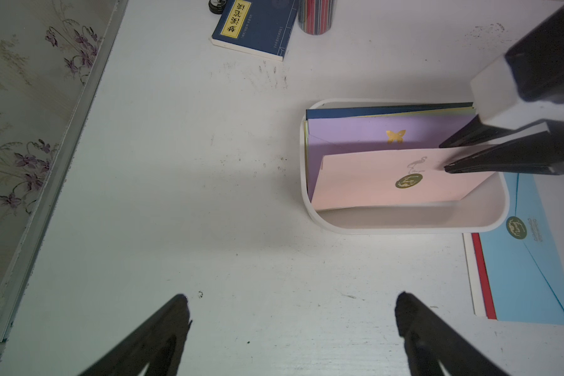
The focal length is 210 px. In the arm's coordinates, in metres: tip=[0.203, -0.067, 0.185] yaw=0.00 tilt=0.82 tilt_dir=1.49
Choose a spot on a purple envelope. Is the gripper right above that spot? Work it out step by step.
Purple envelope: pixel (341, 135)
Spot straight below the gripper: (286, 281)
Offset right in the image: about 0.060 m
Offset up in the image: about 0.148 m
Image right, in the arm's axes = (cos(yaw), sin(yaw)) = (cos(0.00), sin(0.00)) = (1.000, 0.000)
Image up, in the arm's axes = (-sin(yaw), cos(yaw)) = (0.000, 1.000)
Move = offset right * image right + offset up * image up = 0.060 * (1.000, 0.000) + 0.148 * (0.000, 1.000) = (0.060, 0.148) m
New position = tip + move = (0.203, -0.067) + (0.060, 0.148) = (0.263, 0.081) m
Length of the move = sqrt(0.060^2 + 0.148^2) = 0.160 m
Lined up (within 0.02 m)? 0.160 >= 0.02, so no
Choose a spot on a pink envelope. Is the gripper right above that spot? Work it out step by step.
Pink envelope: pixel (385, 178)
Spot straight below the gripper: (286, 281)
Offset right in the image: about 0.104 m
Offset up in the image: about 0.100 m
Image right, in the arm's axes = (cos(yaw), sin(yaw)) = (cos(0.00), sin(0.00)) = (1.000, 0.000)
Image up, in the arm's axes = (-sin(yaw), cos(yaw)) = (0.000, 1.000)
Move = offset right * image right + offset up * image up = 0.104 * (1.000, 0.000) + 0.100 * (0.000, 1.000) = (0.104, 0.100) m
New position = tip + move = (0.203, -0.067) + (0.104, 0.100) = (0.307, 0.033) m
Length of the move = sqrt(0.104^2 + 0.100^2) = 0.144 m
Lined up (within 0.02 m)? 0.144 >= 0.02, so no
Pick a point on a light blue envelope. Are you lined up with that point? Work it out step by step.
Light blue envelope: pixel (527, 281)
Spot straight below the gripper: (286, 281)
Offset right in the image: about 0.320 m
Offset up in the image: about -0.003 m
Image right, in the arm's axes = (cos(yaw), sin(yaw)) = (cos(0.00), sin(0.00)) = (1.000, 0.000)
Image up, in the arm's axes = (-sin(yaw), cos(yaw)) = (0.000, 1.000)
Move = offset right * image right + offset up * image up = 0.320 * (1.000, 0.000) + (-0.003) * (0.000, 1.000) = (0.320, -0.003) m
New position = tip + move = (0.203, -0.067) + (0.320, -0.003) = (0.523, -0.070) m
Length of the move = sqrt(0.320^2 + (-0.003)^2) = 0.320 m
Lined up (within 0.02 m)? 0.320 >= 0.02, so no
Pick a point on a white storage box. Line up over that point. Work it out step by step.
White storage box: pixel (473, 214)
Spot straight below the gripper: (286, 281)
Offset right in the image: about 0.240 m
Offset up in the image: about 0.073 m
Image right, in the arm's axes = (cos(yaw), sin(yaw)) = (cos(0.00), sin(0.00)) = (1.000, 0.000)
Image up, in the arm's axes = (-sin(yaw), cos(yaw)) = (0.000, 1.000)
Move = offset right * image right + offset up * image up = 0.240 * (1.000, 0.000) + 0.073 * (0.000, 1.000) = (0.240, 0.073) m
New position = tip + move = (0.203, -0.067) + (0.240, 0.073) = (0.443, 0.006) m
Length of the move = sqrt(0.240^2 + 0.073^2) = 0.251 m
Lined up before the move (within 0.02 m)? 0.251 >= 0.02, so no
